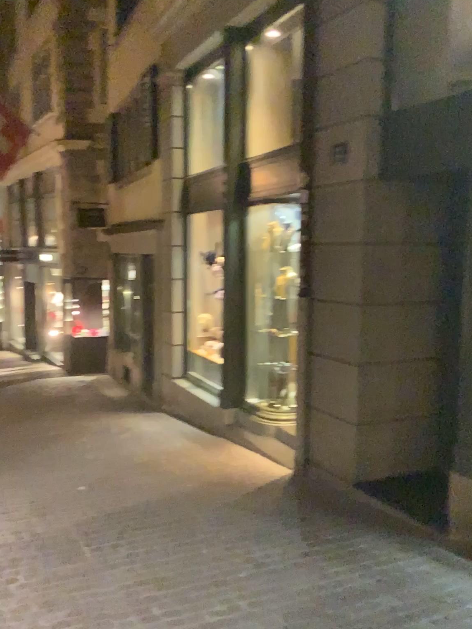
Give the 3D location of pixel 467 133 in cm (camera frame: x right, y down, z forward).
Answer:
(147, -115, 418)

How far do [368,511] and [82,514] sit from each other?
2.10 m

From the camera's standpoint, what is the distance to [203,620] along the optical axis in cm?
322

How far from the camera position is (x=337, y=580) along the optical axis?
3650 mm

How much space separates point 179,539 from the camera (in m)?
4.34

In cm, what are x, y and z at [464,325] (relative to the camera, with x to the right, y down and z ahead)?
(142, 7, 407)

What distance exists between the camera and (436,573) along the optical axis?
368cm

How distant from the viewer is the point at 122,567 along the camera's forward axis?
12.9 feet

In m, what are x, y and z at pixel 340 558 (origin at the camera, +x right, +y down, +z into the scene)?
(0.63, 1.47, 3.95)

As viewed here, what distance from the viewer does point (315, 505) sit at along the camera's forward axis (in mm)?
4904

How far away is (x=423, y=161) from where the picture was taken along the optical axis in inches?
181

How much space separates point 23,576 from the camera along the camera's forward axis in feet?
12.6

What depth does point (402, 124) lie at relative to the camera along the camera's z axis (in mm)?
4828
